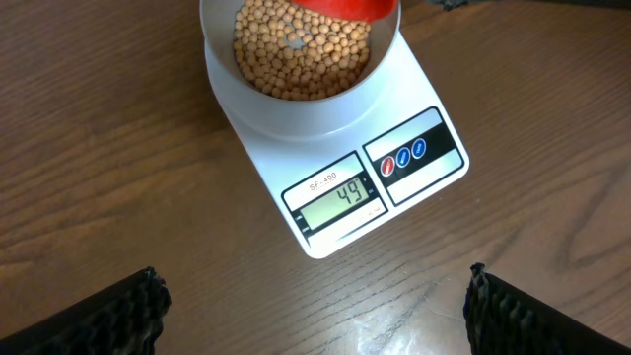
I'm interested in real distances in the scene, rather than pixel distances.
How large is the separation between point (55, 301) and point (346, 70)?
29.2 cm

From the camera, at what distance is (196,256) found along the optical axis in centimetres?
26.2

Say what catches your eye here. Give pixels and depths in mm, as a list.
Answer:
- beans (301, 49): 226 mm
- white scale (375, 197): 252 mm

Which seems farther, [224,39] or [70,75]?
[70,75]

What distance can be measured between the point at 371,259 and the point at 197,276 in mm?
143

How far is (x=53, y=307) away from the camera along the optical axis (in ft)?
0.840

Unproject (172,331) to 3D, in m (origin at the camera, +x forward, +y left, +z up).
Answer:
(0.258, 0.118, -0.125)

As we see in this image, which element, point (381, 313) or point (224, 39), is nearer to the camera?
point (224, 39)

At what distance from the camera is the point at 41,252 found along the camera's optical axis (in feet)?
0.845

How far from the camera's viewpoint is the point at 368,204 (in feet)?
0.826

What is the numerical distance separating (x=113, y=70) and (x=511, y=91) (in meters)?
0.341

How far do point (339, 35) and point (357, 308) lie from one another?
0.696 feet

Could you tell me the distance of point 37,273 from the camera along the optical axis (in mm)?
257

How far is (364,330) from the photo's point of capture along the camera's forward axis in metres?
0.263

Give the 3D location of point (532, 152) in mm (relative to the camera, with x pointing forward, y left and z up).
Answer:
(275, -187, 23)

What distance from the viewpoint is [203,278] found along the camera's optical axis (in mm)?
261

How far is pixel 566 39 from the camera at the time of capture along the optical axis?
0.282 m

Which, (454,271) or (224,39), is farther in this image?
(454,271)
